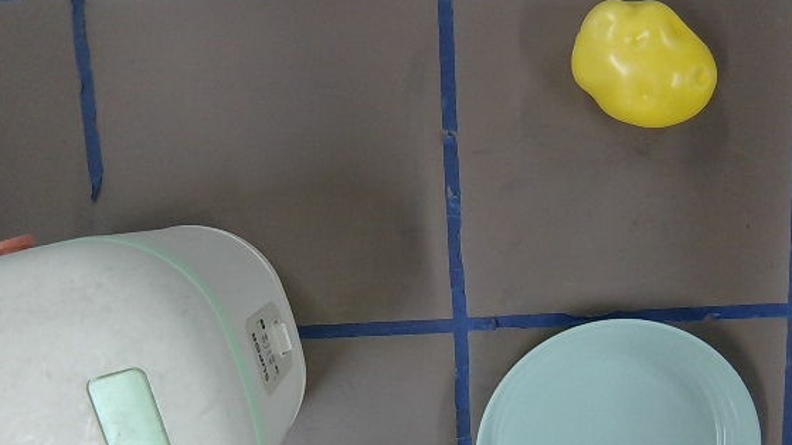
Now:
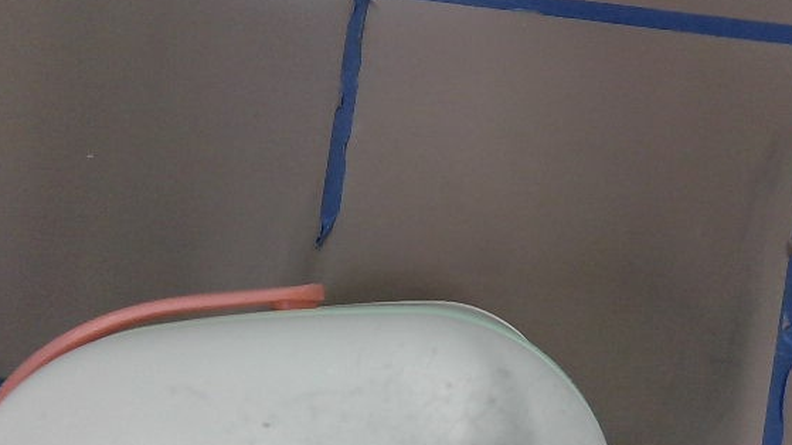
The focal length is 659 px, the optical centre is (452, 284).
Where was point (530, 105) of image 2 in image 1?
[227, 62]
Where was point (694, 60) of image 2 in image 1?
[342, 3]
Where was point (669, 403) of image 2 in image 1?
[378, 268]
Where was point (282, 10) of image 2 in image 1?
[18, 21]
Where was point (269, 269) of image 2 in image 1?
[62, 226]
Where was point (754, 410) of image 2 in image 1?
[440, 261]
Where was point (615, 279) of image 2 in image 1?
[320, 185]
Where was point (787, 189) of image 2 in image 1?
[431, 92]
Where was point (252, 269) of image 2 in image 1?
[50, 229]
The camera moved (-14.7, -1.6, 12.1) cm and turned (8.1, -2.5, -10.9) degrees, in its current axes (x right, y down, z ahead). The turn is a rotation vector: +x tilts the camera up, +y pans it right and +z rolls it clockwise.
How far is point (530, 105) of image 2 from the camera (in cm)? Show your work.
In image 1: (227, 62)
Lens distortion: small
With the camera's turn undone = (227, 62) rotated by (-8.1, 2.5, 10.9) degrees = (302, 130)
Disparity in x = 302 - 530 = -228 px
Pixels from centre = 302 - 452 = -150 px
Depth = (focal length * move right - pixels from centre * move ahead) / disparity = (659 * (-14.7) - (-150) * 12.1) / (-228) = (-9687.3 - (-1815)) / (-228) = -7872.3 / (-228) = 34.5 cm
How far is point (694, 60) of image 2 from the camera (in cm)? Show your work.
In image 1: (342, 3)
Lens distortion: small
With the camera's turn undone = (342, 3) rotated by (-8.1, 2.5, 10.9) degrees = (419, 96)
Disparity in x = 419 - 694 = -275 px
Pixels from centre = 419 - 452 = -33 px
Depth = (focal length * move right - pixels from centre * move ahead) / disparity = (659 * (-14.7) - (-33) * 12.1) / (-275) = (-9687.3 - (-399.3)) / (-275) = -9288 / (-275) = 33.8 cm
